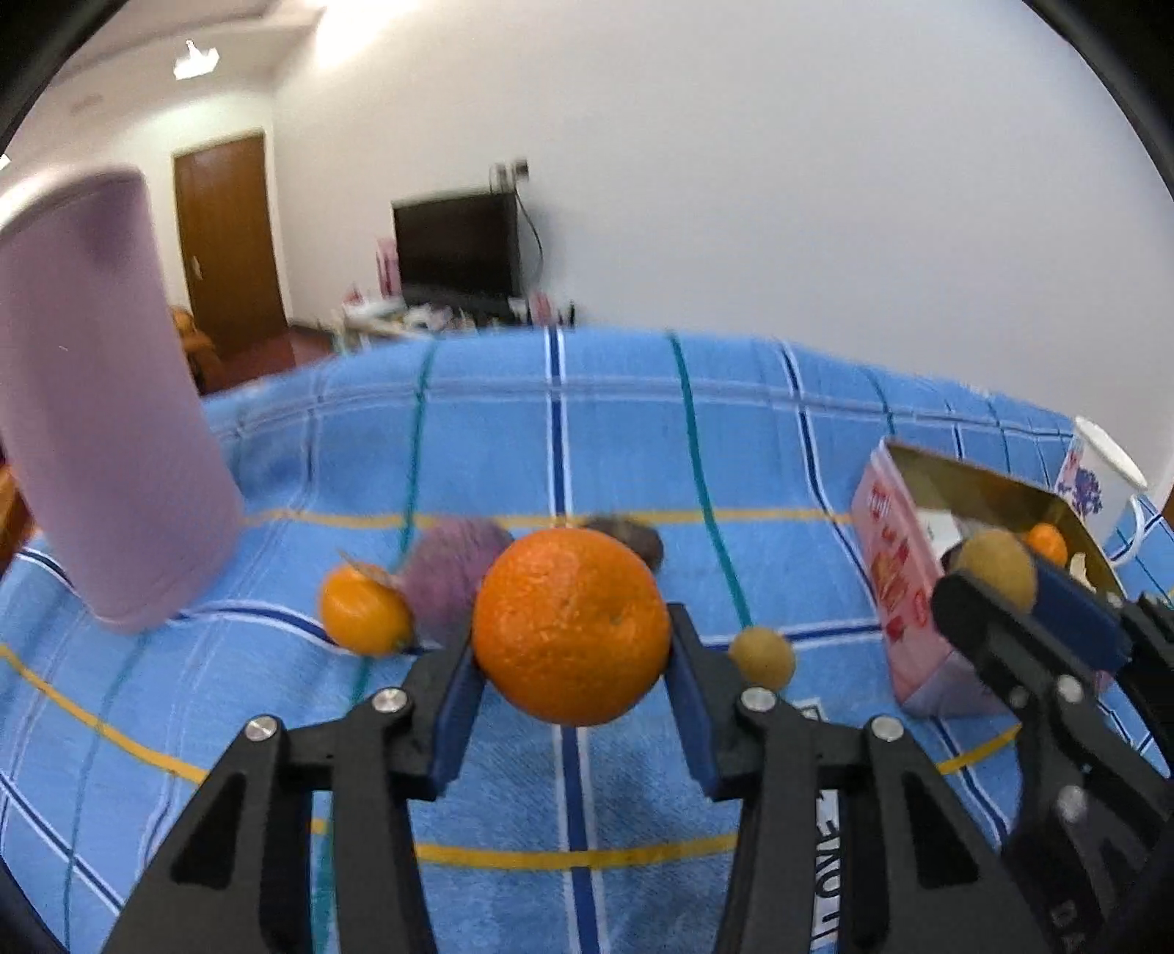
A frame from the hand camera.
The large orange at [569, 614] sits 3.4 in from the camera.
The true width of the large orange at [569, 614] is 1.7 in.
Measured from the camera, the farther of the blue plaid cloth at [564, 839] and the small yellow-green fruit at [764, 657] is the small yellow-green fruit.
